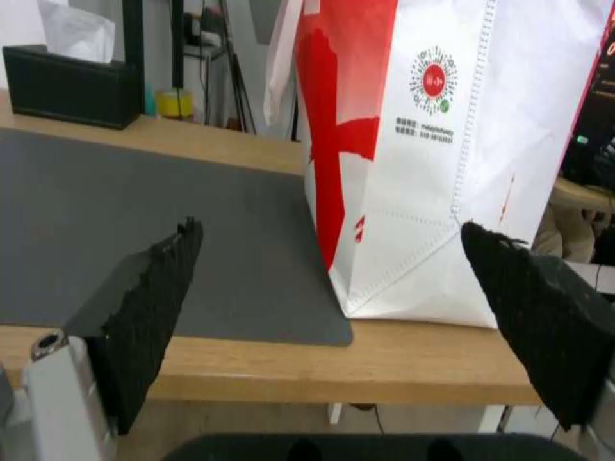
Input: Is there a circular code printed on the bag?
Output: Yes, there is.
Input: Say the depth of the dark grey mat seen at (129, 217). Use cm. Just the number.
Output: 42.8
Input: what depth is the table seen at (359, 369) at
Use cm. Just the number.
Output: 29.7
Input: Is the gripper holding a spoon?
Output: No, it is not.
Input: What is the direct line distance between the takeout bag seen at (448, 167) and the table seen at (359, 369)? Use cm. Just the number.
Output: 16.5
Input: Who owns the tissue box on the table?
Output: The photo does not show that.
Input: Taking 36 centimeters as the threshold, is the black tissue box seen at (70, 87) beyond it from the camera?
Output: Yes
